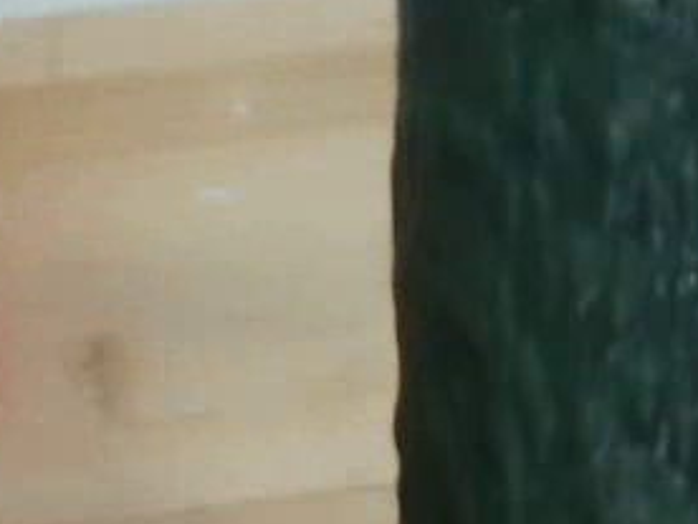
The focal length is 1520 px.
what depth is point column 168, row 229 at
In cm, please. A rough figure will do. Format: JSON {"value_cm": 40}
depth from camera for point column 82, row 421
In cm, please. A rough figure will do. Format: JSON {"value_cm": 38}
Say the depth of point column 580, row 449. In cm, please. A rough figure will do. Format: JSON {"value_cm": 12}
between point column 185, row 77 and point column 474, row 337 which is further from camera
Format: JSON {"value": "point column 185, row 77"}
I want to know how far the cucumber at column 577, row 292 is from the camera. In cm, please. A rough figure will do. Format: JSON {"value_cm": 12}
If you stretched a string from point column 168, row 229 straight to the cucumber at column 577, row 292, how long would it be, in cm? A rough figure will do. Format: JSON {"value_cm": 28}
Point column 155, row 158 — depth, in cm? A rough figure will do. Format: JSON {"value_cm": 40}
